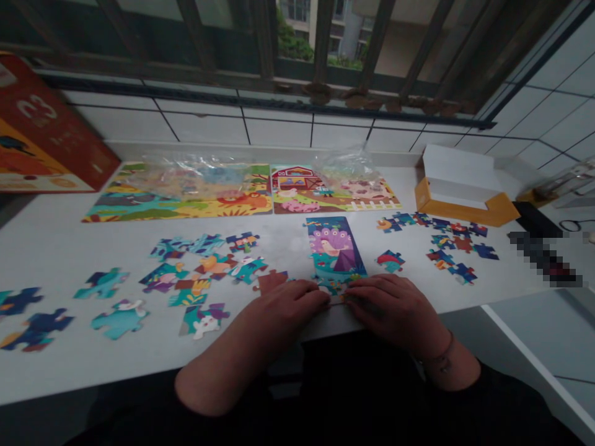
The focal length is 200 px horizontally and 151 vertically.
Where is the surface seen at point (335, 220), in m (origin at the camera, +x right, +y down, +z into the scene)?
(0.082, -0.007, 0.421)

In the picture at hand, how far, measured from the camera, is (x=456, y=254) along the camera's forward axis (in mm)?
355

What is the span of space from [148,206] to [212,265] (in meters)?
0.21

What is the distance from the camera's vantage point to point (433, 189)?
1.576 feet

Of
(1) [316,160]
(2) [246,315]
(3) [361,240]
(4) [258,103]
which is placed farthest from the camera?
(1) [316,160]

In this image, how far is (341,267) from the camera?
34.0 centimetres

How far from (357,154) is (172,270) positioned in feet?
1.70

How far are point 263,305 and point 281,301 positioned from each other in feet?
0.07

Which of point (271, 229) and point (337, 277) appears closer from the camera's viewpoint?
point (337, 277)

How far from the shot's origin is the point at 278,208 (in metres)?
0.45

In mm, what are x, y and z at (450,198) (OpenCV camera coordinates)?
(423, -92, 479)

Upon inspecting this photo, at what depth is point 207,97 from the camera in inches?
16.87

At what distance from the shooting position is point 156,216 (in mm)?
426

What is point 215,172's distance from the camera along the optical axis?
518 millimetres

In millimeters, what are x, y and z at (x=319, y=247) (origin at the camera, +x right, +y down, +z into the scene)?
(44, 62, 372)

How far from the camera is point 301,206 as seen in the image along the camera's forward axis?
17.64 inches

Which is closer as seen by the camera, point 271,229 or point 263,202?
point 271,229

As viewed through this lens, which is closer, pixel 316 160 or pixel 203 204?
pixel 203 204

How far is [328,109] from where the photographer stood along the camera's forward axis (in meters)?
0.44

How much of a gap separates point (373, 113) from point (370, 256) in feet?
1.43

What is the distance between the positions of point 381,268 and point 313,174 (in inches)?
14.19

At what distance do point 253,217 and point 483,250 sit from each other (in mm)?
500

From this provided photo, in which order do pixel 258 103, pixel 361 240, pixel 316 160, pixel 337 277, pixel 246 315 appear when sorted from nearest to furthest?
pixel 246 315
pixel 337 277
pixel 361 240
pixel 258 103
pixel 316 160
